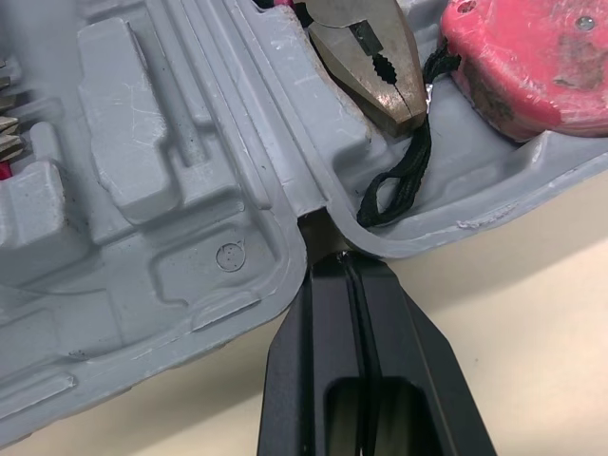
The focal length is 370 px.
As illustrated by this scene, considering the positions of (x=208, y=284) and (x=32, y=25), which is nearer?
(x=208, y=284)

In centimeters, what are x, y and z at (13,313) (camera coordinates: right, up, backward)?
(-7.7, -2.2, -9.6)

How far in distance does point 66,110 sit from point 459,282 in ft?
0.422

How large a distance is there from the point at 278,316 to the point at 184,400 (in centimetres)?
3.6

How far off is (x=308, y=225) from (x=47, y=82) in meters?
0.100

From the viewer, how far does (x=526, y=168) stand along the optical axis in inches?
3.61

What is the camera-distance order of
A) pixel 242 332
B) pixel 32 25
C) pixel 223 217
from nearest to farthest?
pixel 242 332 → pixel 223 217 → pixel 32 25

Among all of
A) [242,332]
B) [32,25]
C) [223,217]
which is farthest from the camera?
[32,25]

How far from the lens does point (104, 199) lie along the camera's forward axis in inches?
4.01

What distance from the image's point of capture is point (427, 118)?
0.348ft

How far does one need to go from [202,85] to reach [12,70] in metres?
0.071

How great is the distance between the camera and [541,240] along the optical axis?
0.333ft

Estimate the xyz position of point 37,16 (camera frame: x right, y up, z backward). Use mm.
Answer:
(-96, 75, -131)

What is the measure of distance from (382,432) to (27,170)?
0.111 meters

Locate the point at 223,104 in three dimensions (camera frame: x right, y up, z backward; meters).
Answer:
(-0.023, 0.034, -0.102)

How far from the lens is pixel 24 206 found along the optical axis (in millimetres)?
98

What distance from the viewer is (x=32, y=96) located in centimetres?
11.9

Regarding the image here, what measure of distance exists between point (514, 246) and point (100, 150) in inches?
4.60

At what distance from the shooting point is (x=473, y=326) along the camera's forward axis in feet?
0.319

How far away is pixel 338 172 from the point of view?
0.097 m

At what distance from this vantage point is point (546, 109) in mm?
95

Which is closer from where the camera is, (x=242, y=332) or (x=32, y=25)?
(x=242, y=332)

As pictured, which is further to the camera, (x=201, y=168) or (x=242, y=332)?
(x=201, y=168)
